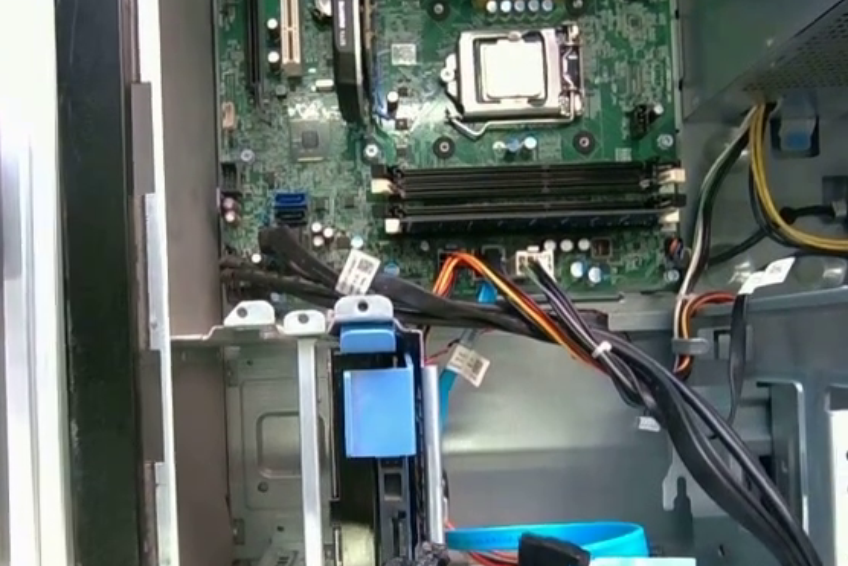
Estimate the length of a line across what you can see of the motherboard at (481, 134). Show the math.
Physical size ≈ 24.5 cm
Edges: (220, 134), (676, 134)
Size in the image = 676 - 220 = 456 px
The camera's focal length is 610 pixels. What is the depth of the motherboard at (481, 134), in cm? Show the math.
Depth = focal length × physical size / size in the image = 610 × 24.5 / 456 = 32.8 cm
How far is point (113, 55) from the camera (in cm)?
16.4
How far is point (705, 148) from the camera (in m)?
0.331
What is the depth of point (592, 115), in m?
0.321
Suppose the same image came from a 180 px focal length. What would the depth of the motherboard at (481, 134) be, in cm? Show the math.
Depth = focal length × physical size / size in the image = 180 × 24.5 / 456 = 9.7 cm
